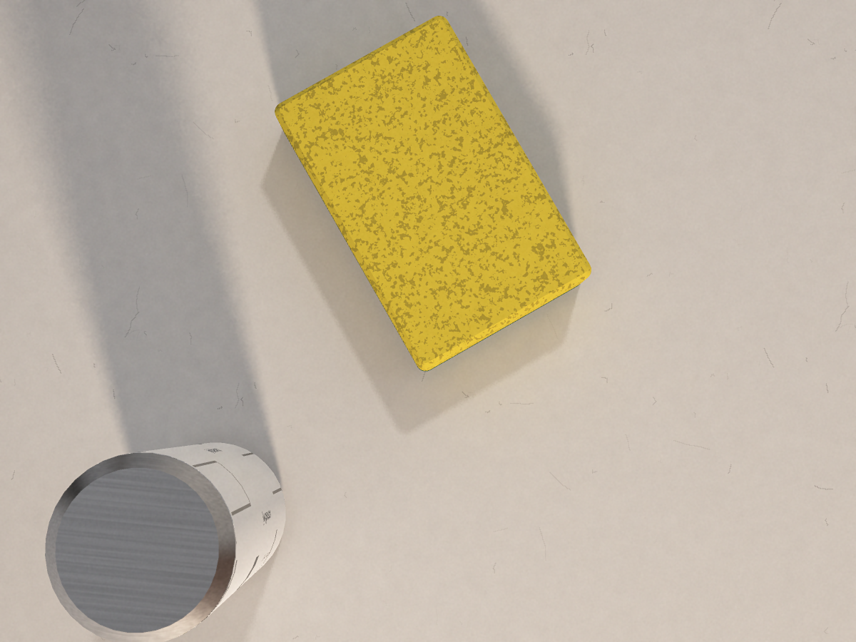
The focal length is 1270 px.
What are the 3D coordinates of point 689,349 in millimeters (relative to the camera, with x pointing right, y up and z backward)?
(100, -11, -488)

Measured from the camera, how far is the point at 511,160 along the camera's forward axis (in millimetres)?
462

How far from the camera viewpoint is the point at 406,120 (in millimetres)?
463

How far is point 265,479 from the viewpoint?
1.483 feet

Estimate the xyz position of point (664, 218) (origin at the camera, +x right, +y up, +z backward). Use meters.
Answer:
(0.091, 0.040, -0.492)

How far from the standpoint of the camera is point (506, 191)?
461mm

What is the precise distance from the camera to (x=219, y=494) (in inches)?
13.96

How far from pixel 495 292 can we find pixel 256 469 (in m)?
0.11

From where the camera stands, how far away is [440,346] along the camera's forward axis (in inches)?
18.00

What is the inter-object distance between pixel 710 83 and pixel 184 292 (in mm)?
219

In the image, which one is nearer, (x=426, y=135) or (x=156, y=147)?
(x=426, y=135)

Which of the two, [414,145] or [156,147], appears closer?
[414,145]

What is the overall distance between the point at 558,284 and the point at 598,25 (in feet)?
0.36

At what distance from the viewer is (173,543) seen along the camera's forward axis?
350 millimetres

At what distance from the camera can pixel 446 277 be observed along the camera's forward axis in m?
0.46

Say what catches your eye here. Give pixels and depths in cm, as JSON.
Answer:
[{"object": "sponge", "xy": [432, 192], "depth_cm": 46.1}]

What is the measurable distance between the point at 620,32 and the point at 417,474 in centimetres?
18.9
